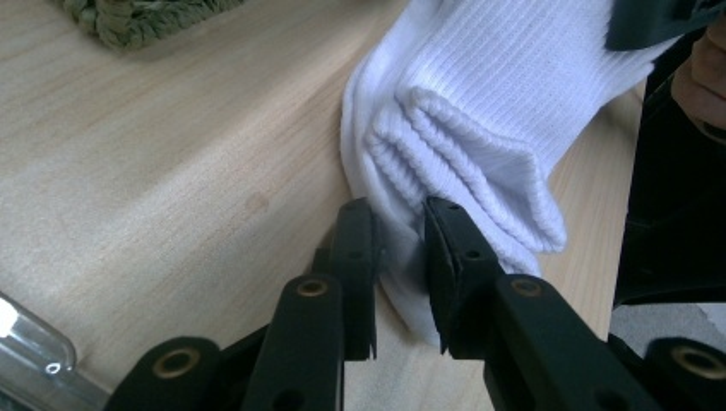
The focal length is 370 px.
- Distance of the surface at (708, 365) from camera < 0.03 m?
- No
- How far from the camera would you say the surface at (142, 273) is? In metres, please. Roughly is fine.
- 0.08 m
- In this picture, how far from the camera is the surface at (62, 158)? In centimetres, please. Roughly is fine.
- 8 cm
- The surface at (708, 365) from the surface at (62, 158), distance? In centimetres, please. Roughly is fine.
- 12 cm
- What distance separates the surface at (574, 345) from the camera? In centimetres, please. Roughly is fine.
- 5 cm
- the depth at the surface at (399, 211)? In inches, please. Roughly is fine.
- 4 in
